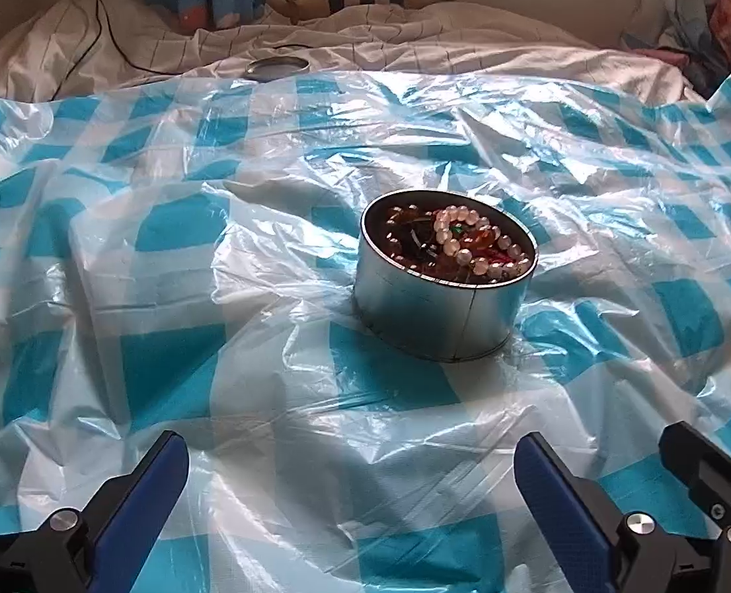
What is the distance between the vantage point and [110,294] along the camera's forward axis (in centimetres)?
18.8

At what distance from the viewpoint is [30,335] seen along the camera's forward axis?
0.582ft

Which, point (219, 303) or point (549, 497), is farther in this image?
point (219, 303)

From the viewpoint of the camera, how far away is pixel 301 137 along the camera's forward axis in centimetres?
37.7

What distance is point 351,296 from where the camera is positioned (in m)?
0.227

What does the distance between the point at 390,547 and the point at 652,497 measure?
130 millimetres

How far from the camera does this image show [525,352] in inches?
8.20

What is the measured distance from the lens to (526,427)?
0.537 ft

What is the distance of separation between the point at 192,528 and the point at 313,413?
6.9cm

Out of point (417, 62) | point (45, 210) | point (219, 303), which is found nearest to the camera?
point (219, 303)

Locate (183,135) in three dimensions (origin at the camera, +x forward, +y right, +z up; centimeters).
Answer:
(38.5, -19.4, 17.8)

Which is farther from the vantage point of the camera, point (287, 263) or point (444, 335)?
point (287, 263)

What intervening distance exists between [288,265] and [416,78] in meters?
0.461

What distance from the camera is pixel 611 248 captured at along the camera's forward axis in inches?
9.72

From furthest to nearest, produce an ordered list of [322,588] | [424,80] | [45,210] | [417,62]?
[417,62]
[424,80]
[45,210]
[322,588]

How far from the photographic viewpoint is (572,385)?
0.601 feet

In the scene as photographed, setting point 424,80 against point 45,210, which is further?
point 424,80

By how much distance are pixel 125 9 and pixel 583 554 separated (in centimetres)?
90.1

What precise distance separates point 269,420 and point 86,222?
18.1cm

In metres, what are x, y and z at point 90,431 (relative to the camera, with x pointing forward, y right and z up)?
(0.160, -0.136, -0.065)

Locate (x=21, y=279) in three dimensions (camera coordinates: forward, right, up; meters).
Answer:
(0.189, -0.216, 0.015)

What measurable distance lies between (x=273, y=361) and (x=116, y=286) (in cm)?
10.1

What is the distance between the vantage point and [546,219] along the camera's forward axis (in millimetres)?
276
